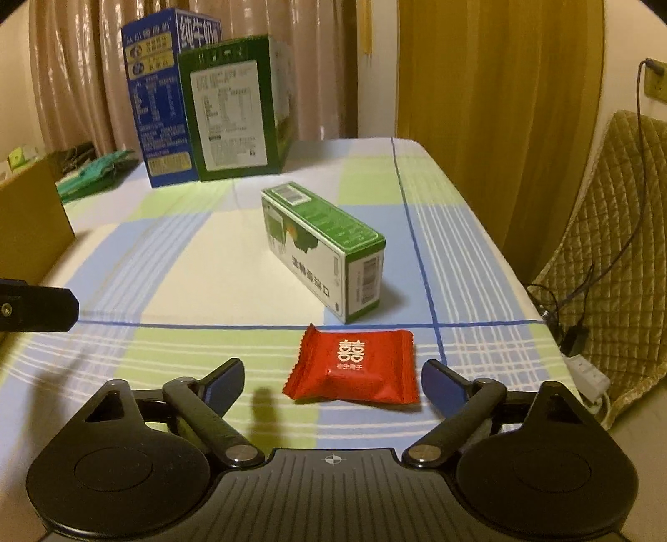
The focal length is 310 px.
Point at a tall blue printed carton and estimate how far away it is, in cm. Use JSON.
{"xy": [167, 160], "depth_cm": 39.8}
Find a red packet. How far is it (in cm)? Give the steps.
Position in the image: (371, 365)
Edges: (297, 361), (414, 366)
Size in pixels = sqrt((414 - 297)**2 + (366 - 361)**2) = 117 px
Physical size ~ 6.5 cm
Depth = focal length * physical size / size in pixels = 310 * 6.5 / 117 = 17.2 cm
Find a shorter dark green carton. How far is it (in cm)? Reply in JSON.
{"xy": [237, 85], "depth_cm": 32.7}
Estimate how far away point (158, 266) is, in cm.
26.7
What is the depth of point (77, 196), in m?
0.449
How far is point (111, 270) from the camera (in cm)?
26.8
